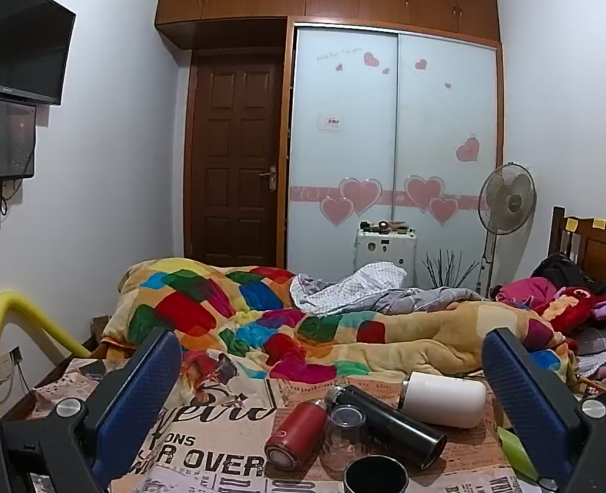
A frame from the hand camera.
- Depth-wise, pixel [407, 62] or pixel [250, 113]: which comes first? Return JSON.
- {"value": "pixel [407, 62]"}
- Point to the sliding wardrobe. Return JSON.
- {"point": [393, 144]}
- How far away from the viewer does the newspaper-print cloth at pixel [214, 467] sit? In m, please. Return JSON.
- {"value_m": 0.45}
